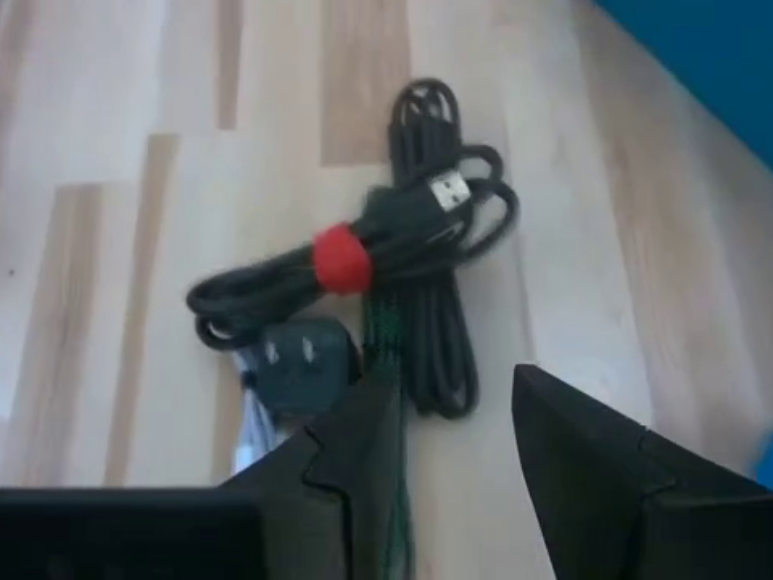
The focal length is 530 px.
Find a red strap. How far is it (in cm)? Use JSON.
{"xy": [343, 265], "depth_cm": 18.5}
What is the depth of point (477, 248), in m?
0.191
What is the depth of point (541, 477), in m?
0.089
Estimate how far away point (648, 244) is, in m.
0.232
